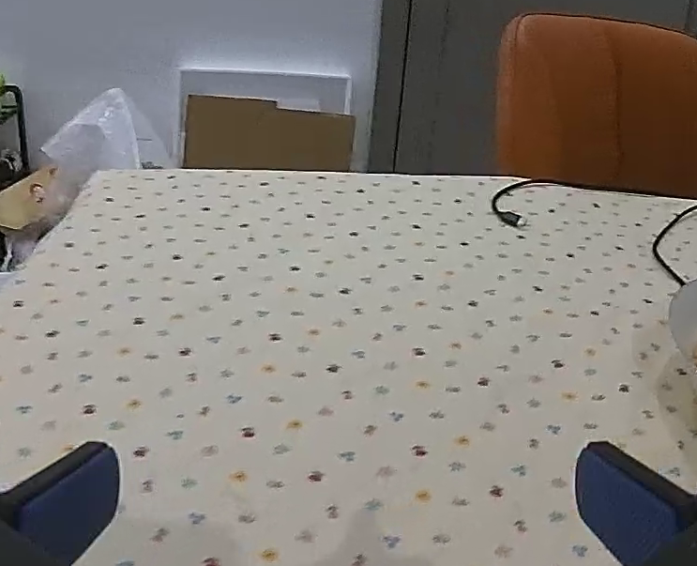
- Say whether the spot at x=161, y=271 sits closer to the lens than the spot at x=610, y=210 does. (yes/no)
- Yes
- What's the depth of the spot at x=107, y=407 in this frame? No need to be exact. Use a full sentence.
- From the look of it, the spot at x=107, y=407 is 0.36 meters from the camera.
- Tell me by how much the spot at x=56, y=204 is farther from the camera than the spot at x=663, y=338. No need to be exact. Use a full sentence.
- The depth of the spot at x=56, y=204 exceeds that of the spot at x=663, y=338 by 1.25 meters.
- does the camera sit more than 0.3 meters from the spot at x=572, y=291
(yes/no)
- Yes
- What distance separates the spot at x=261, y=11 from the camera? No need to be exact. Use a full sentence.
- From where the picture was taken, the spot at x=261, y=11 is about 1.67 meters away.
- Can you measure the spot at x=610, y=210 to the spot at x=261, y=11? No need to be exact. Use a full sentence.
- The spot at x=610, y=210 and the spot at x=261, y=11 are 1.30 meters apart.
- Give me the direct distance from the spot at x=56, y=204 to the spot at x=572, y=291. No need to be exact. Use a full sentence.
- distance from the spot at x=56, y=204 to the spot at x=572, y=291 is roughly 1.52 meters
